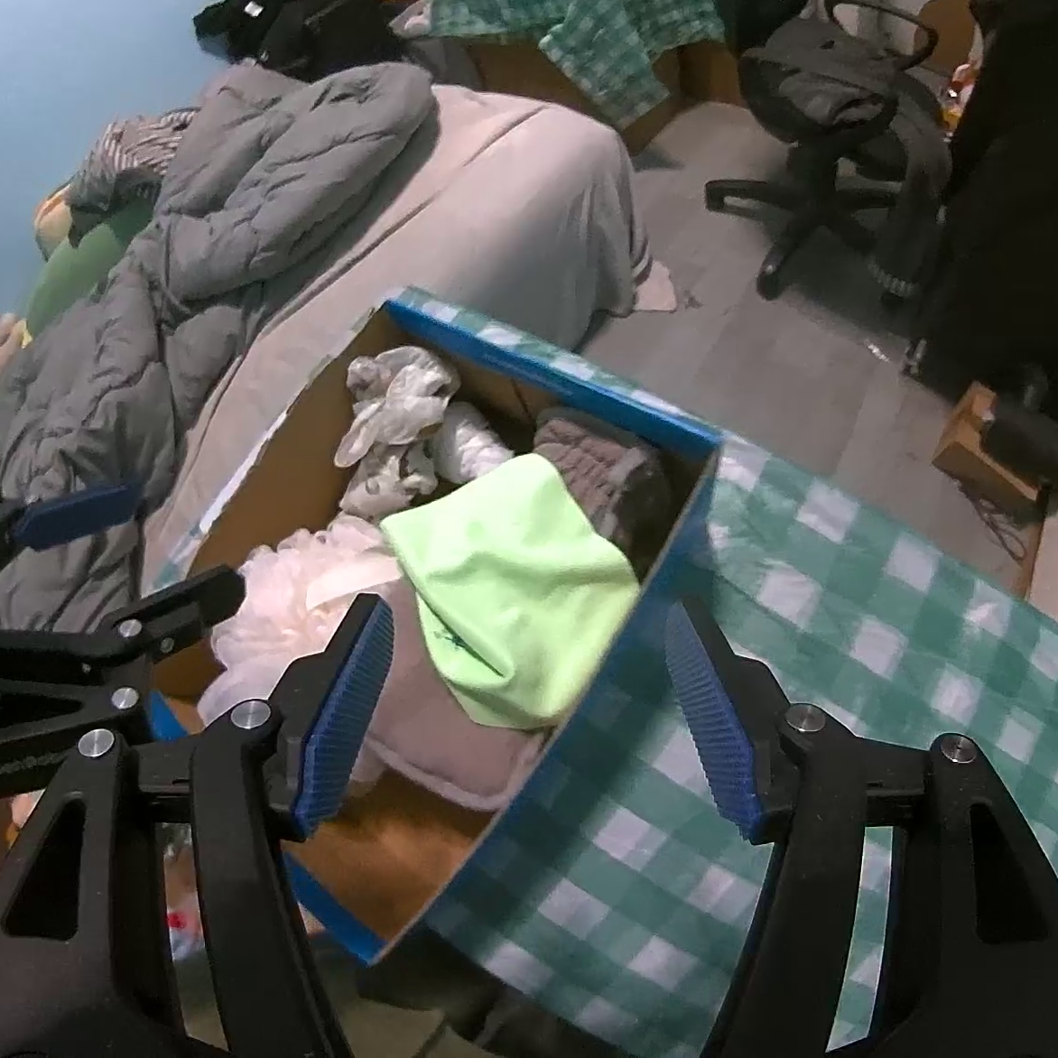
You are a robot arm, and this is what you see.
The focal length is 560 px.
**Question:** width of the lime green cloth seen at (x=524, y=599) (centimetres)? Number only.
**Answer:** 10.0

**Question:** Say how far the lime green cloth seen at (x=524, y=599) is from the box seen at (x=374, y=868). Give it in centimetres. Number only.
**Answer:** 20.4

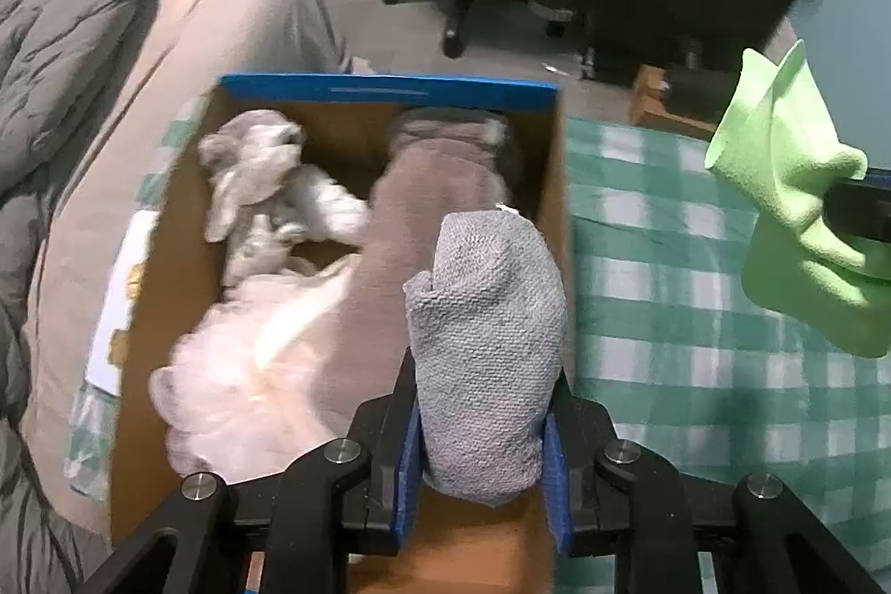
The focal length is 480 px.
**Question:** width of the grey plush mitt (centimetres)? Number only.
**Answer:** 2.9

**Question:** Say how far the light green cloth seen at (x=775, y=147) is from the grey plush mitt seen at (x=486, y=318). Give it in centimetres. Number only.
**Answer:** 11.4

